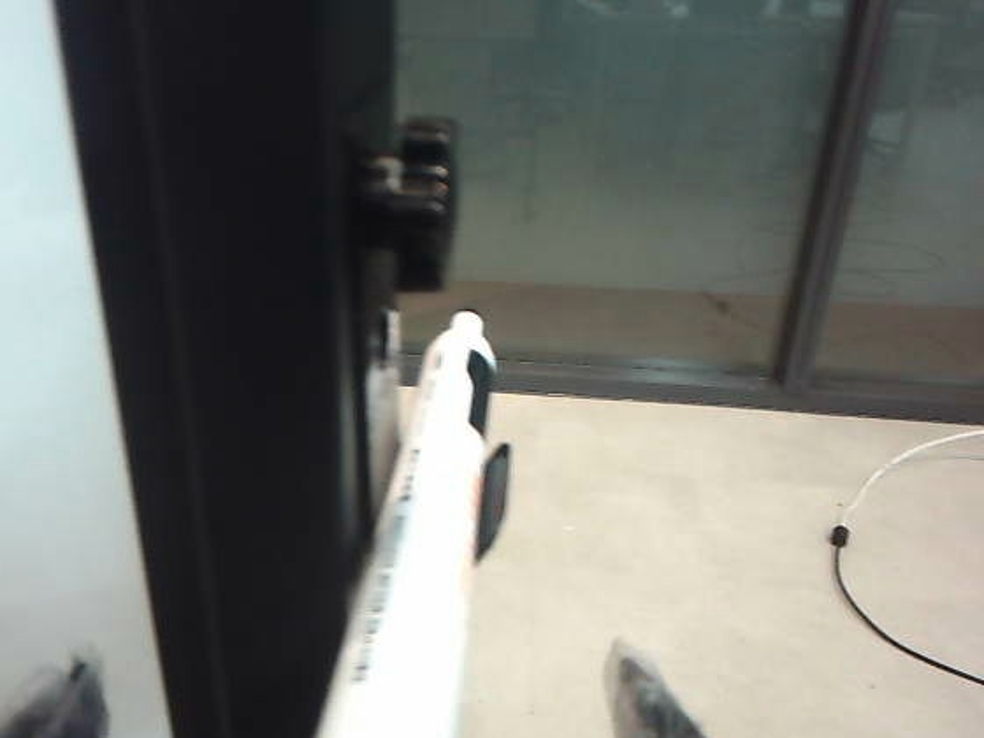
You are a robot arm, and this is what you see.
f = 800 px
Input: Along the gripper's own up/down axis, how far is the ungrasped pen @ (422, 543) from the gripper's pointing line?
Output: Up by 0.1 inches.
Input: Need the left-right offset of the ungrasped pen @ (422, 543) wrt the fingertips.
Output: Right by 0.3 inches.
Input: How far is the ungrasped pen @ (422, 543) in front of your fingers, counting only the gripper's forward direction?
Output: 0.8 inches.
